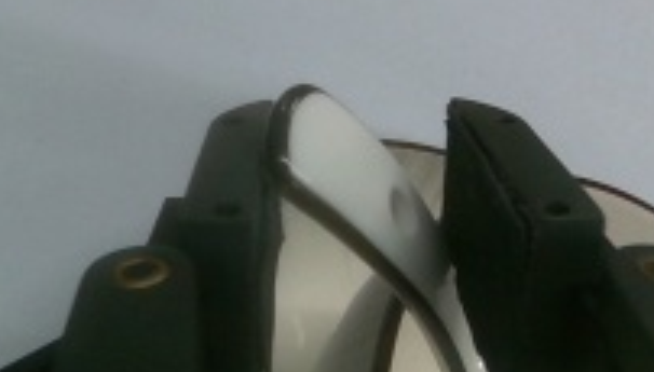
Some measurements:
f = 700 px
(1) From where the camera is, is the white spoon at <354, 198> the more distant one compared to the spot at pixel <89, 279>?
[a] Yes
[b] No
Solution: [a] Yes
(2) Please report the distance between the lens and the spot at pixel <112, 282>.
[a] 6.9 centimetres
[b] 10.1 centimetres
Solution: [a] 6.9 centimetres
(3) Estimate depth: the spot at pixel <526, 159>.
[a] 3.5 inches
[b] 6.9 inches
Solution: [a] 3.5 inches
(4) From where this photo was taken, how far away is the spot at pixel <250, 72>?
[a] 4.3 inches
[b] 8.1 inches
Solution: [b] 8.1 inches
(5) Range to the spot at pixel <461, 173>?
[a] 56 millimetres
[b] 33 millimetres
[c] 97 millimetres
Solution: [c] 97 millimetres
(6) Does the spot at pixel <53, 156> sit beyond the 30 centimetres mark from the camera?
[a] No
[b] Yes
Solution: [a] No
